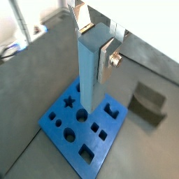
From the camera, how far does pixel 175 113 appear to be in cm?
44.7

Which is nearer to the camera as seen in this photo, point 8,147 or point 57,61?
point 8,147

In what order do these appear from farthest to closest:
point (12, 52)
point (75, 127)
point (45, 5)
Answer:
1. point (45, 5)
2. point (12, 52)
3. point (75, 127)

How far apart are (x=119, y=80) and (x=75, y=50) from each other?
24.0 cm

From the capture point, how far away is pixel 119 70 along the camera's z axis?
57.2cm

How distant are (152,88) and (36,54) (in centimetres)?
51.7

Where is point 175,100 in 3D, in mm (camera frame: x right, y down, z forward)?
(390, 33, 478)

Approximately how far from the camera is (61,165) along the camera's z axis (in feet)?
1.169

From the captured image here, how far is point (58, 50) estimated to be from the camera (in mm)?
467

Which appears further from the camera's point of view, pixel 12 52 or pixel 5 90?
pixel 12 52

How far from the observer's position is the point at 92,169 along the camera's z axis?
307 millimetres

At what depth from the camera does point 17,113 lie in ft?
1.195

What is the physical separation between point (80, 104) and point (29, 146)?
212 millimetres

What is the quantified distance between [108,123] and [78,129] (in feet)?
0.331

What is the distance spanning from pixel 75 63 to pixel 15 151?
13.89 inches

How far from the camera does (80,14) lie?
12.6cm

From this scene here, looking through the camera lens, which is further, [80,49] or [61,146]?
[61,146]

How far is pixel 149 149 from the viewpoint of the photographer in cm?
37.9

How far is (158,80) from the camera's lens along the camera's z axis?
1.760 ft

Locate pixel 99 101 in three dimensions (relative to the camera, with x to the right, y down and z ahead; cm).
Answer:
(2.2, 1.6, 20.1)

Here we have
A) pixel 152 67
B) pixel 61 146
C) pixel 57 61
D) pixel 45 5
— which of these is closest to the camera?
pixel 61 146

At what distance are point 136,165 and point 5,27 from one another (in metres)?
0.906

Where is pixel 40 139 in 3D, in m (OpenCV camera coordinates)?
(-0.170, 0.135, 0.398)
